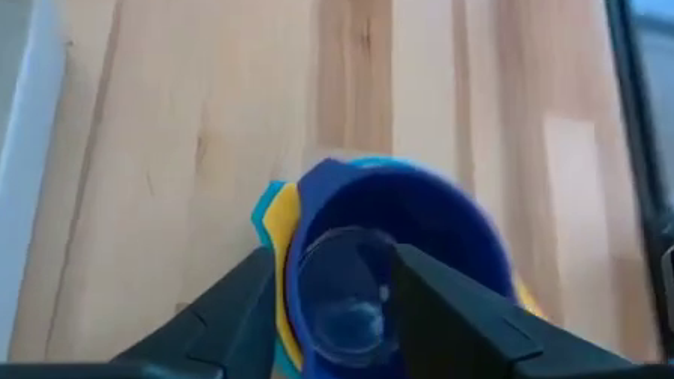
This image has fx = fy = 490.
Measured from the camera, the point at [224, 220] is 8.4in away.
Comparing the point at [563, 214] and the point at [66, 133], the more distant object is the point at [563, 214].
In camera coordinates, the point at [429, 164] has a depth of 10.0in.
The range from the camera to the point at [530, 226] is 10.4in.
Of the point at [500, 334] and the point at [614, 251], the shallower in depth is the point at [500, 334].
